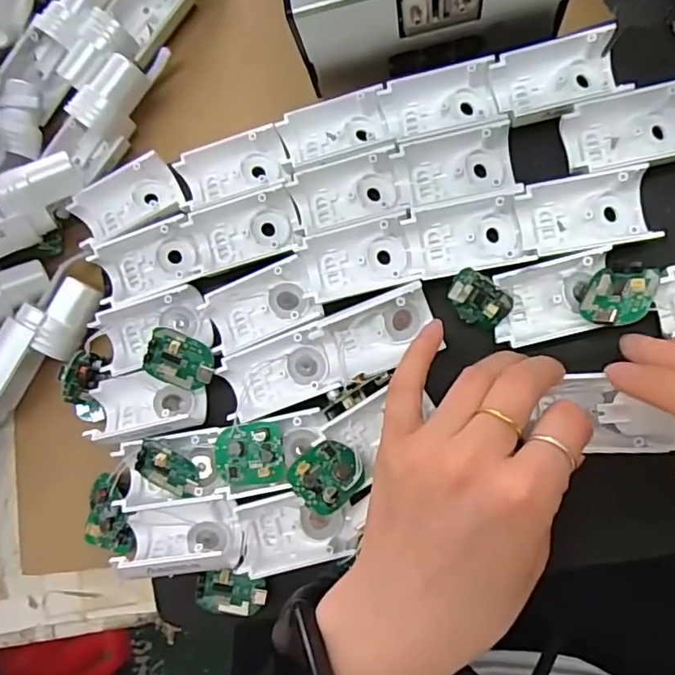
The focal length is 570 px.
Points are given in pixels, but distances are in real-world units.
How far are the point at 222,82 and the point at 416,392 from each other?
248 millimetres

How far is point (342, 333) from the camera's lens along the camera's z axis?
28.9 cm

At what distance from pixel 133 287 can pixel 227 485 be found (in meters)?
0.122

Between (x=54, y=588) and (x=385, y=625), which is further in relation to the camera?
(x=54, y=588)

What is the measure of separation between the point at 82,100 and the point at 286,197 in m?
0.124

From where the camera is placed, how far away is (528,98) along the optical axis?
0.288 meters

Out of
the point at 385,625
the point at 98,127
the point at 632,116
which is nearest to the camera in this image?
the point at 385,625

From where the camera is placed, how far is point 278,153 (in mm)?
308

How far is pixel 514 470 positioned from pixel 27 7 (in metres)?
0.364

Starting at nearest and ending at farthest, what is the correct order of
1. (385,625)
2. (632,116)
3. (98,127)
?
(385,625) → (632,116) → (98,127)

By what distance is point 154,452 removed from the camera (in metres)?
0.281

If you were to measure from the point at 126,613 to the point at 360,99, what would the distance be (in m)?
0.304

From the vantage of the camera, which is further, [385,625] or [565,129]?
[565,129]

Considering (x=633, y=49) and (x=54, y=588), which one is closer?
(x=633, y=49)

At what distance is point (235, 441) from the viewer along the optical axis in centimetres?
27.7

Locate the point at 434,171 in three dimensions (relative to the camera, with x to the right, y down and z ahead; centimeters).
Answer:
(4.9, -8.5, 29.4)

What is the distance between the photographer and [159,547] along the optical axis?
0.967 feet

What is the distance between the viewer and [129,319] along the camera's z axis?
0.306 metres

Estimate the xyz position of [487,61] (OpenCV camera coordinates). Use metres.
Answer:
(0.073, -0.135, 0.279)

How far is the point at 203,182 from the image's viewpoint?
31.3 centimetres

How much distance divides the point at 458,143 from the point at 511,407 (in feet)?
0.469

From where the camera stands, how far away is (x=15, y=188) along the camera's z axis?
11.35 inches

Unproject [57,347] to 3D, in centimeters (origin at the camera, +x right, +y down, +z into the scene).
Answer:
(-15.4, 0.5, 30.9)
